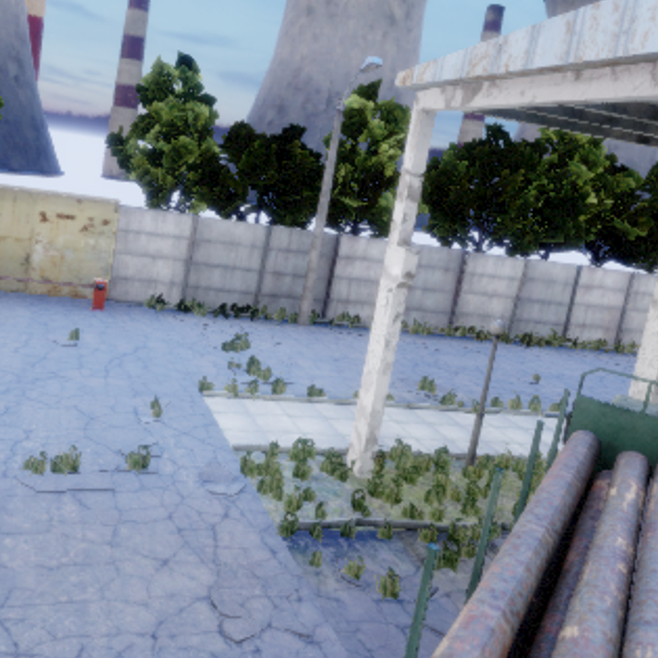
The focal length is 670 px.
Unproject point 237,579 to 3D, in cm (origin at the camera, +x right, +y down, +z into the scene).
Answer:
(-143, 364, 1027)

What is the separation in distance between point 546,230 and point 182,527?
2656cm

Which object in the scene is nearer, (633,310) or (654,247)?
(633,310)

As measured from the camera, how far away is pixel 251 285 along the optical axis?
88.0 feet

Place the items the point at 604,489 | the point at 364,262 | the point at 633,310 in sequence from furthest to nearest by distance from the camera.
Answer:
the point at 633,310 > the point at 364,262 > the point at 604,489

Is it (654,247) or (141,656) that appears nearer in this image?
(141,656)

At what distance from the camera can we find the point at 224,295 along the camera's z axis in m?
26.5

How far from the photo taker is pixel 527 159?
106 ft

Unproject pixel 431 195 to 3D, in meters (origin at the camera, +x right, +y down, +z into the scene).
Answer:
(4.49, -6.25, 31.30)

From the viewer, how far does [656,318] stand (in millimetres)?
17052

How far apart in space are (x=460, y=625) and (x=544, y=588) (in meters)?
1.68

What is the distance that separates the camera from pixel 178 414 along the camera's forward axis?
51.6 feet

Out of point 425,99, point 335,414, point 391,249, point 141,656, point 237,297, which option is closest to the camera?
point 141,656

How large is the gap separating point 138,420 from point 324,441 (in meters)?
4.32

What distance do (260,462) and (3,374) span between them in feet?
22.5

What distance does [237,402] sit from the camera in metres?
17.3

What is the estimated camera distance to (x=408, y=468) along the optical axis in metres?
15.0

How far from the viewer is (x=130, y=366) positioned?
18.2 m

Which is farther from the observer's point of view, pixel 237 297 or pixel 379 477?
pixel 237 297

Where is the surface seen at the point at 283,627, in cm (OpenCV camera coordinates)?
(-71, 396, 956)

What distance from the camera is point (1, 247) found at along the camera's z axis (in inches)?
892

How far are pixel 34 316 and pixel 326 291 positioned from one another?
39.5ft

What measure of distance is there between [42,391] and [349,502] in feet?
24.6
